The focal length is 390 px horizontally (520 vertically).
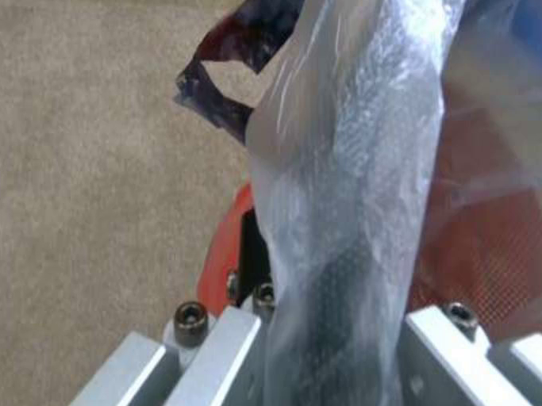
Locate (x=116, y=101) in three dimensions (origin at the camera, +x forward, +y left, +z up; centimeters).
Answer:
(59.7, 24.1, 11.9)

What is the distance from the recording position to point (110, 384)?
76 millimetres

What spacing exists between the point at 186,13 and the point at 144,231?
386 millimetres

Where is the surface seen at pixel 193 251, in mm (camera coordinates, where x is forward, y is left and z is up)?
(522, 105, -49)

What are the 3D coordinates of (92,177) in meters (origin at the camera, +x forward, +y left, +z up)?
(0.525, 0.246, 0.027)

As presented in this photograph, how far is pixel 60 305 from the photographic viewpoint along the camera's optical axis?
17.33 inches

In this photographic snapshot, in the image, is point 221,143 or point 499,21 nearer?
point 499,21

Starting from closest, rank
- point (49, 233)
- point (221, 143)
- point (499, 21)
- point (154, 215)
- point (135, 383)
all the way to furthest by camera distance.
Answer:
point (135, 383)
point (499, 21)
point (49, 233)
point (154, 215)
point (221, 143)

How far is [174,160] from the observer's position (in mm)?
581

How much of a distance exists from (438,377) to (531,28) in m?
0.13

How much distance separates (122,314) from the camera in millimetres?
457

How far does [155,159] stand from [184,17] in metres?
0.28

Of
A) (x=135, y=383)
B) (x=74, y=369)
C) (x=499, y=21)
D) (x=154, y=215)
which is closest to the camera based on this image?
(x=135, y=383)

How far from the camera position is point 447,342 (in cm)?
8.4

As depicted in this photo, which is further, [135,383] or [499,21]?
[499,21]

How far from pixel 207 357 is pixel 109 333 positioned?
413mm

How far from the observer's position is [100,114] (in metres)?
0.58

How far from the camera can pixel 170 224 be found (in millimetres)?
531

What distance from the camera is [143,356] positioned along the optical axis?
0.269 feet

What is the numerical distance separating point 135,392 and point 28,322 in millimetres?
428

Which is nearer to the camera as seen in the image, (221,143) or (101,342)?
(101,342)

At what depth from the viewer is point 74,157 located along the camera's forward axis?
1.740 ft

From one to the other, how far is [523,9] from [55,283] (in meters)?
0.48
